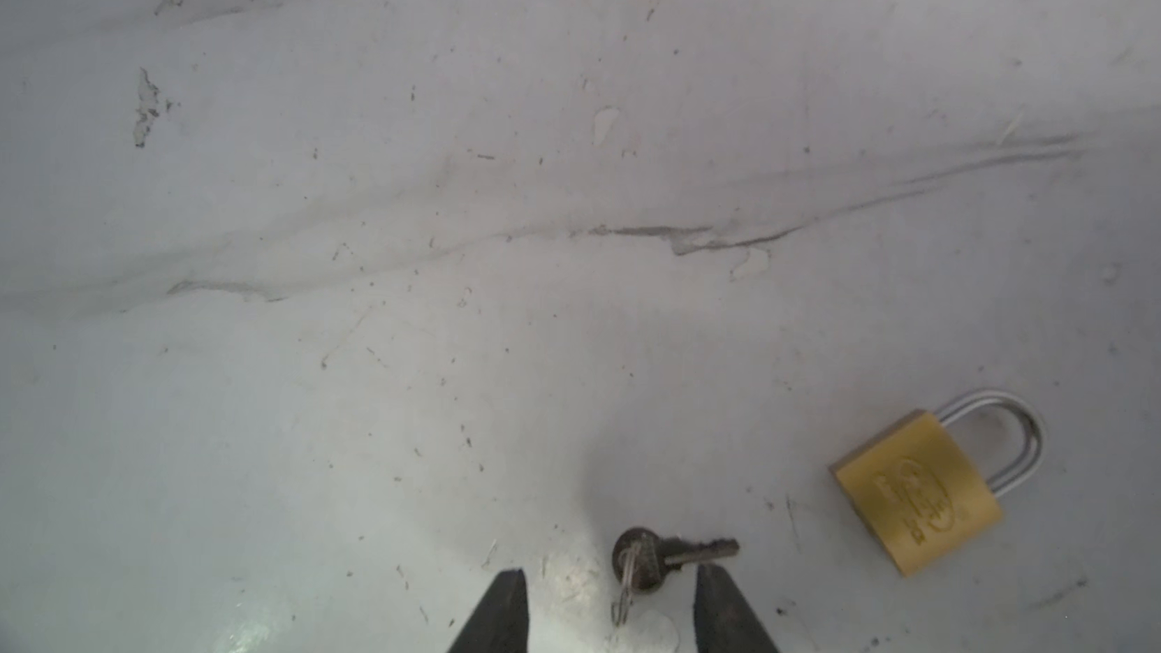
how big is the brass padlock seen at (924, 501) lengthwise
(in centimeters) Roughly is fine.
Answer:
Roughly 5 centimeters.
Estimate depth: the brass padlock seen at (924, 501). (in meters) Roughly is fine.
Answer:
That's 0.10 meters.
